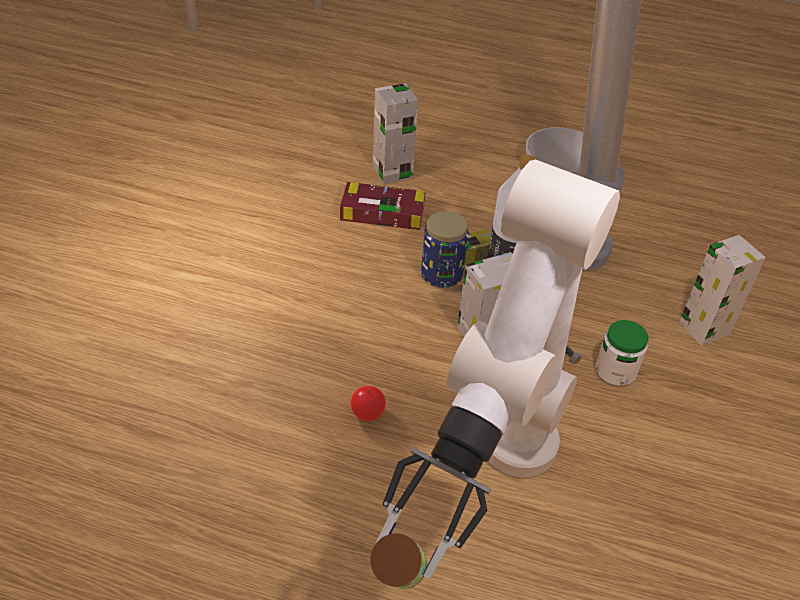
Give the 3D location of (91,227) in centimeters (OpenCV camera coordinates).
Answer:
(-64.5, -15.2, 180.3)

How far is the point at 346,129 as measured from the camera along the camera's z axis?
6.909ft

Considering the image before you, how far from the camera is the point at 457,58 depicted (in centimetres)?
237.8

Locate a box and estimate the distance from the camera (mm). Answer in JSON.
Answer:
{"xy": [394, 133], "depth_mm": 1868}

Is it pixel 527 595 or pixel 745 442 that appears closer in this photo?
pixel 527 595

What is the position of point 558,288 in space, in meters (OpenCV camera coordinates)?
(0.189, -0.014, 1.028)

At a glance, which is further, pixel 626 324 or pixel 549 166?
pixel 626 324

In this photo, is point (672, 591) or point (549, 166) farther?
point (672, 591)

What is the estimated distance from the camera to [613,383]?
1.559 metres

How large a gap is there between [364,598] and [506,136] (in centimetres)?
124.3

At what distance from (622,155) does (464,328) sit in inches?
29.36

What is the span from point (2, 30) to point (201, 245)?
109.2cm

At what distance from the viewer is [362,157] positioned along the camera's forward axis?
2027 millimetres

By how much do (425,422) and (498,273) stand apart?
291 millimetres

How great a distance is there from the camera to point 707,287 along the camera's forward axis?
1.585m

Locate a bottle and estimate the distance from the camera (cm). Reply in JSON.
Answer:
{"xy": [398, 561], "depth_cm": 97.2}

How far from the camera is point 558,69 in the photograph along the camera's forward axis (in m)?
2.362

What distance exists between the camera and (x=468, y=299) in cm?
156.5

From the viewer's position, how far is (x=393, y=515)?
105.3cm
